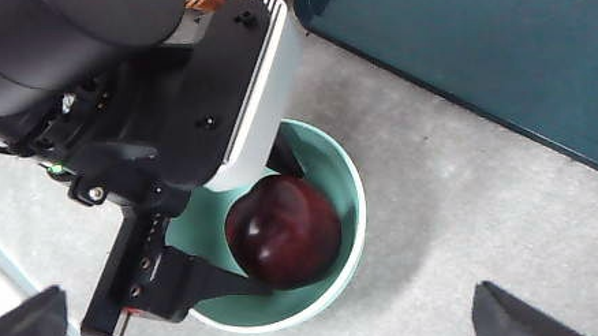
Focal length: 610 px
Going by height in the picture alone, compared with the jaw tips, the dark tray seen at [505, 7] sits higher.
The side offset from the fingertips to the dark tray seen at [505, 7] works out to 5.8 inches right.
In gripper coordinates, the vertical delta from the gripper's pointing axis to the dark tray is 0.7 inches up.
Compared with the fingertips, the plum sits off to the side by 0.3 inches right.
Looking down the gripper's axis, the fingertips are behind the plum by 7.0 inches.
